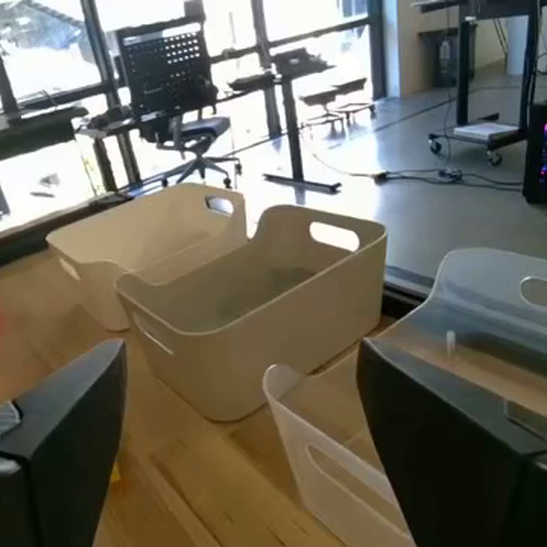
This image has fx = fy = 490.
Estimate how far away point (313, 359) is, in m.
0.367
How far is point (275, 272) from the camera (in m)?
0.496
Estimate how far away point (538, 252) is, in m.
2.057
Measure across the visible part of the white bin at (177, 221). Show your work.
True size ≈ 20.3 cm
Opposite edges: (79, 286), (239, 195)
Size in the image = √((239 - 79)² + (286 - 195)²) = 184 px
